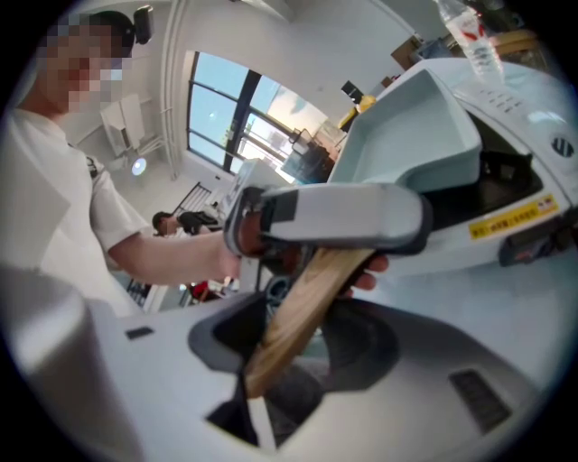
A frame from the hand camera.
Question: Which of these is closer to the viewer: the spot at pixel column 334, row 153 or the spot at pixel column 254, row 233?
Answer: The spot at pixel column 254, row 233

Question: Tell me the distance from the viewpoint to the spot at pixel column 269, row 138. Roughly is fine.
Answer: About 11 feet

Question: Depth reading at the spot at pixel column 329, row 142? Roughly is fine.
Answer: About 9 feet

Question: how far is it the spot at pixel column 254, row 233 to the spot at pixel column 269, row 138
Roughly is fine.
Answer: About 13 feet

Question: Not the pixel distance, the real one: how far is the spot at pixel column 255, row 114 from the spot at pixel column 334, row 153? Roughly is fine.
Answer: About 8 feet

